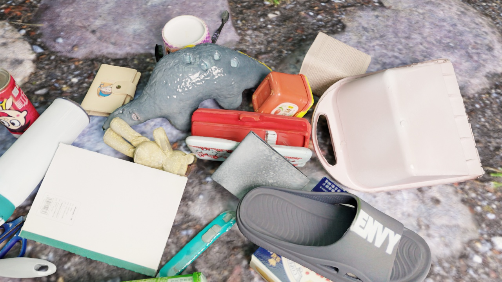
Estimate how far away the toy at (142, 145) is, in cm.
58.5
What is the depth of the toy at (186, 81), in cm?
63.5
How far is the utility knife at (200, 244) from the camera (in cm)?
53.6
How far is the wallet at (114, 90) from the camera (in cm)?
68.2
